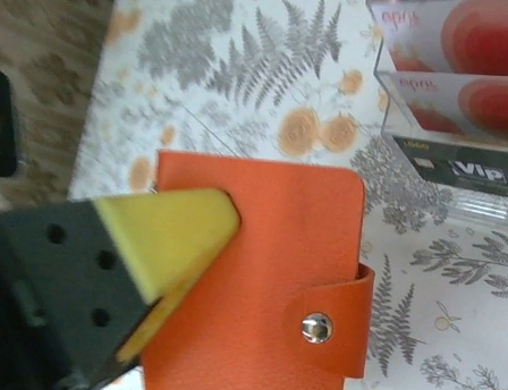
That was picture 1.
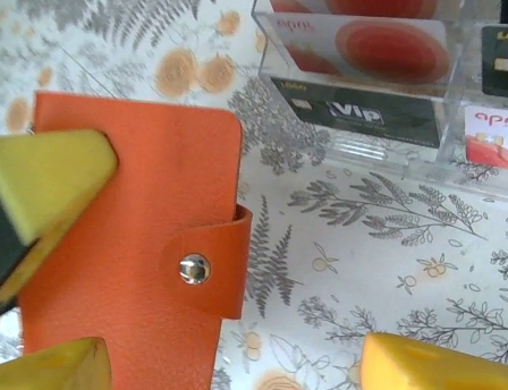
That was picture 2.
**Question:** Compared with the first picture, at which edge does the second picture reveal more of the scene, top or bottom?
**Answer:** bottom

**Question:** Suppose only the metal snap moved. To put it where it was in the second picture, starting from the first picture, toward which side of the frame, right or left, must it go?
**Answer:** left

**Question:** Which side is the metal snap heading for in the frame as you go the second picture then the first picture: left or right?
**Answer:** right

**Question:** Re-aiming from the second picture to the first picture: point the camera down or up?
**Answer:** up

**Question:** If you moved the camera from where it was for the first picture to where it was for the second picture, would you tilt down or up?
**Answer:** down

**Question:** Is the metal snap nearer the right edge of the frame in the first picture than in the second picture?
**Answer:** yes

